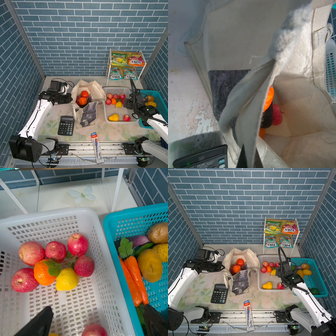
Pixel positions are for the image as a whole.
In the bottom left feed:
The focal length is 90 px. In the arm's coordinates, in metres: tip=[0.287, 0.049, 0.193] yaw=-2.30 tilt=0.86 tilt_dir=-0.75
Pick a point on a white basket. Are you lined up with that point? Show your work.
White basket: pixel (47, 213)
Spot straight below the gripper: (94, 301)
Error right in the image ≈ -0.113 m
Error up in the image ≈ 0.187 m
Image right, in the arm's axes = (cos(yaw), sin(yaw)) = (cos(-2.30), sin(-2.30)) = (-0.666, -0.746)
Image up, in the arm's axes = (-sin(yaw), cos(yaw)) = (0.746, -0.666)
Move = error right · image right + error up · image up = -0.113 · (-0.666, -0.746) + 0.187 · (0.746, -0.666) = (0.215, -0.040) m
Goal = tip + move = (0.287, 0.049) + (0.215, -0.040) = (0.502, 0.009) m
Distance to move = √(0.215² + (-0.040)²) = 0.219 m
Lined up (within 0.02 m)? 0.219 ≥ 0.02, so no
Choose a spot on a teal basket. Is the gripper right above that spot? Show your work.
Teal basket: pixel (149, 207)
Spot straight below the gripper: (94, 301)
Error right in the image ≈ 0.146 m
Error up in the image ≈ 0.218 m
Image right, in the arm's axes = (cos(yaw), sin(yaw)) = (cos(-2.30), sin(-2.30)) = (-0.666, -0.746)
Image up, in the arm's axes = (-sin(yaw), cos(yaw)) = (0.746, -0.666)
Move = error right · image right + error up · image up = 0.146 · (-0.666, -0.746) + 0.218 · (0.746, -0.666) = (0.065, -0.254) m
Goal = tip + move = (0.287, 0.049) + (0.065, -0.254) = (0.352, -0.205) m
Distance to move = √(0.065² + (-0.254)²) = 0.262 m
Lined up (within 0.02 m)? 0.262 ≥ 0.02, so no
